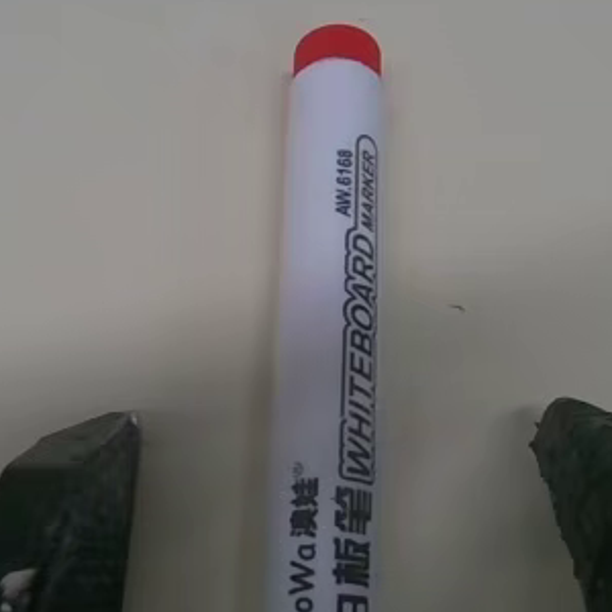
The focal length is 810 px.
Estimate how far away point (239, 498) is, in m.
0.106
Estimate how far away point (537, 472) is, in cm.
10.8
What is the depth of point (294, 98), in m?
0.117
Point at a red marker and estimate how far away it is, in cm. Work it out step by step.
Pixel: (327, 447)
Endpoints: (272, 437), (376, 441)
Apparent size = sqrt((376 - 272)^2 + (441 - 437)^2) = 104 px
Real size ≈ 1.3 cm
Distance from the camera = focal length * real size / apparent size = 810 * 1.3 / 104 = 10.1 cm
